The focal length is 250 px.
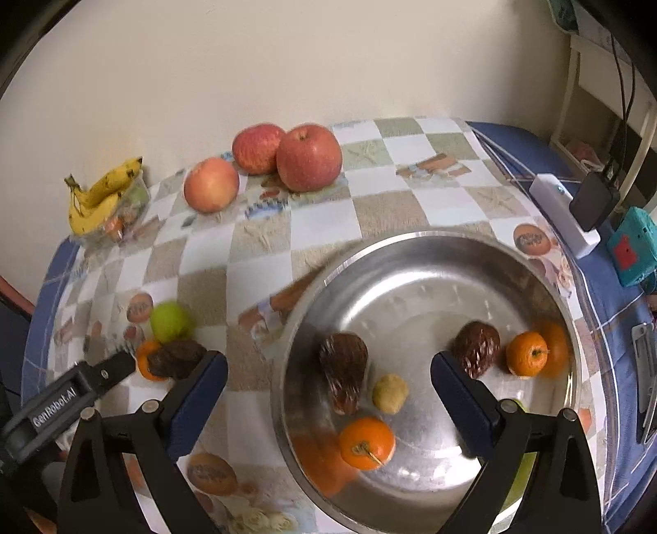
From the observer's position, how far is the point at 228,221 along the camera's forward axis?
27.1 centimetres

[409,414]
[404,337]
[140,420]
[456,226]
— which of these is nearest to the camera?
[140,420]

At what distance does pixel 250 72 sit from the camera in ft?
0.85

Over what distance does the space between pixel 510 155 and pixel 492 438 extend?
1.242 feet

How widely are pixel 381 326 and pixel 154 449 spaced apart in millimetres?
168

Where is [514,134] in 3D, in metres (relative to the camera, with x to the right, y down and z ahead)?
(0.342, -0.269, 0.305)

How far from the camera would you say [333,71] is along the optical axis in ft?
0.89

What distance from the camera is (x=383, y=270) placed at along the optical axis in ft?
0.64

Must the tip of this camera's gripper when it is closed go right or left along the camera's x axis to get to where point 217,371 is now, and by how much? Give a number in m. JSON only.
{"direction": "left", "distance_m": 0.047}

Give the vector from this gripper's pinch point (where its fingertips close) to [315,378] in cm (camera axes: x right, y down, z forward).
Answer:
(-0.9, 3.1, 3.9)

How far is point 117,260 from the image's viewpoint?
0.29m

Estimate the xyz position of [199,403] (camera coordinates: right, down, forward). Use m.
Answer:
(-0.047, 0.044, 0.075)

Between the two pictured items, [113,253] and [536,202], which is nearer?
[536,202]

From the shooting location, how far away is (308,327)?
171mm

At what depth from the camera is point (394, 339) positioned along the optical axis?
0.595 ft

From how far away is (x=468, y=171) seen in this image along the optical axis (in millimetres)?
264

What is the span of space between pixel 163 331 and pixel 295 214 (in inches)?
6.83

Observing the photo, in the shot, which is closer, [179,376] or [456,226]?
[179,376]

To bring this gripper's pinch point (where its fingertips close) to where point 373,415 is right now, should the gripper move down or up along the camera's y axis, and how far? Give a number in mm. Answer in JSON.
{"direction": "down", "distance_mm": 57}

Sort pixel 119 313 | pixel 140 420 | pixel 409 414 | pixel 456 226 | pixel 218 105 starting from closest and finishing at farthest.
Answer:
pixel 140 420 < pixel 409 414 < pixel 456 226 < pixel 119 313 < pixel 218 105

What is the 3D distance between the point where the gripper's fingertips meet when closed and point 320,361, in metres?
0.04

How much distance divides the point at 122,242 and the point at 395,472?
1.528 ft

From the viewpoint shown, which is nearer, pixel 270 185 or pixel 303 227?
pixel 303 227

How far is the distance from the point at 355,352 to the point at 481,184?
0.823 ft

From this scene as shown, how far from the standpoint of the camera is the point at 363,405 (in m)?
0.16

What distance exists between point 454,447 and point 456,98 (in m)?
0.48

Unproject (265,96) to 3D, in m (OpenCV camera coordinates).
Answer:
(-0.094, -0.281, 0.296)
